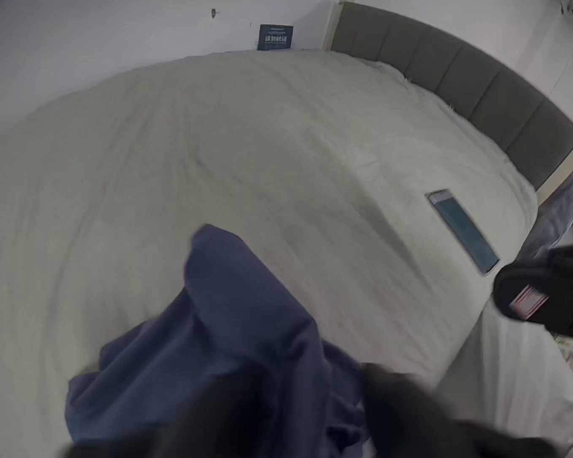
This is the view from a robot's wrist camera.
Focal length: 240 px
When you look at this picture and think about how far things are from the camera, which would you say is nearer, the surface at <270, 206> or the surface at <196, 114>? Reply in plain English.
Answer:
The nearer one is the surface at <270, 206>.
Determine whether the surface at <381, 165> or the surface at <134, 266> is closer to the camera. Reply in plain English.
Answer:
the surface at <134, 266>
Tell me how far into the scene the surface at <460, 136> sits, measured from the camera. Reply in plain English.
Answer:
The camera is 55.8 centimeters from the surface at <460, 136>.
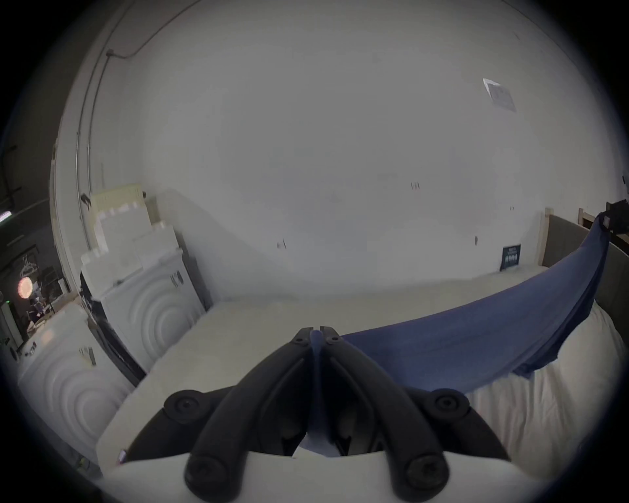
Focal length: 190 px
When you look at this picture and think about how far things are from the camera, which would you say is nearer, the surface at <417, 255> or the surface at <379, 116>? Reply in plain English.
Answer:
The nearer one is the surface at <379, 116>.
Determine whether the surface at <409, 230> or the surface at <242, 291> is closer to the camera. Reply in plain English.
Answer:
the surface at <409, 230>
Tell me how far into the scene the surface at <361, 286> sits, measured from the camera. Reply in plain English.
Answer:
The camera is 89.0 centimeters from the surface at <361, 286>.
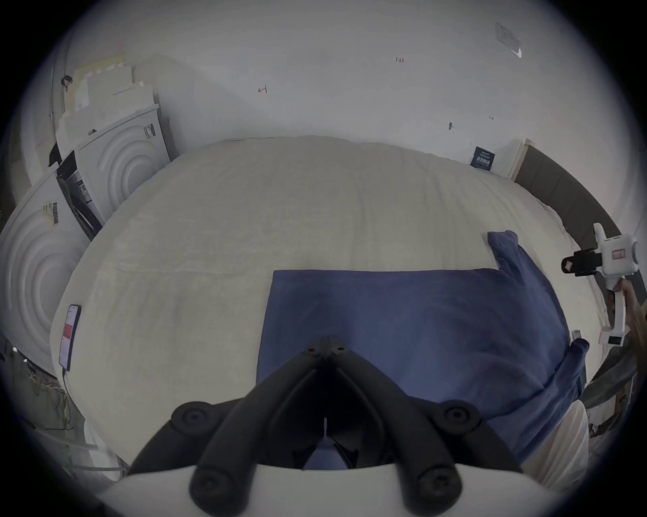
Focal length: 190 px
When you look at this picture and think about how far things are from the camera, which would you say is nearer, the surface at <370, 289> or the surface at <263, 247>? Reply in plain English.
Answer:
The nearer one is the surface at <370, 289>.
Determine whether the surface at <328, 217> or the surface at <249, 371> is closer to the camera. Reply in plain English.
Answer:
the surface at <249, 371>
Tell me how far into the scene the surface at <432, 368> sits, measured from the camera. Reply in plain English.
Answer:
The camera is 18.3 centimeters from the surface at <432, 368>.
